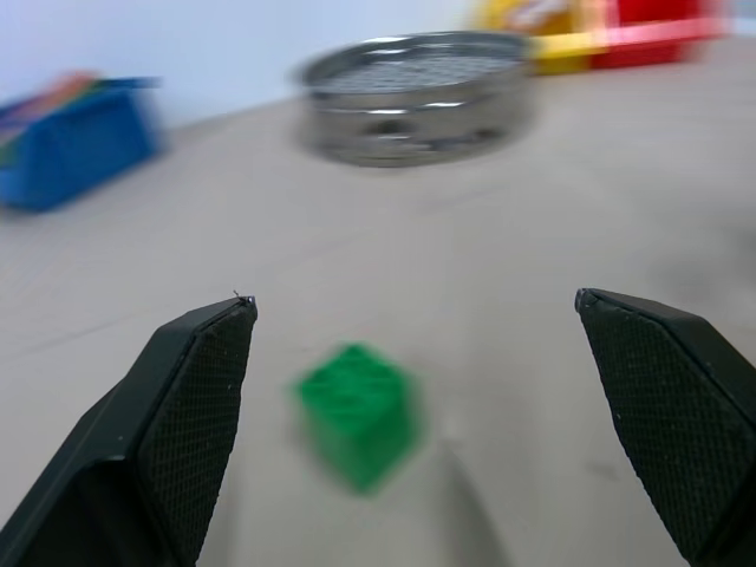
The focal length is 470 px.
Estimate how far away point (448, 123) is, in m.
0.342
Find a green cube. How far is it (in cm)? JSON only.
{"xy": [357, 411], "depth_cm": 13.5}
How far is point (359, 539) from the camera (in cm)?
13.6
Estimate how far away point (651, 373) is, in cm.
7.6
